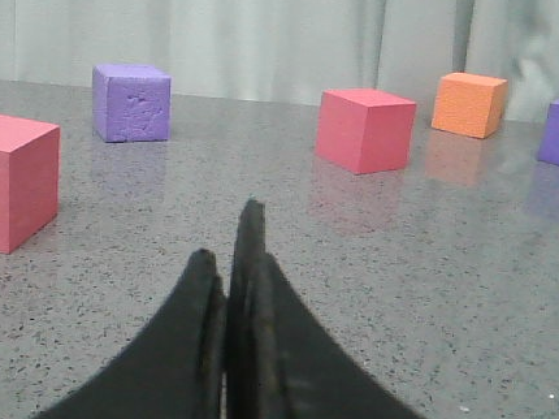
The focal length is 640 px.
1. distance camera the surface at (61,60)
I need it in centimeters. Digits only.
74.4
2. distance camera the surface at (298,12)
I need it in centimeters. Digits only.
75.4
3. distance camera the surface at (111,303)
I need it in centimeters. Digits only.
32.1
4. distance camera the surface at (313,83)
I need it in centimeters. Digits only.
79.1
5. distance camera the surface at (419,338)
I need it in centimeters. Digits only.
32.8
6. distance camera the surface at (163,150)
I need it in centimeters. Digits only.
56.2
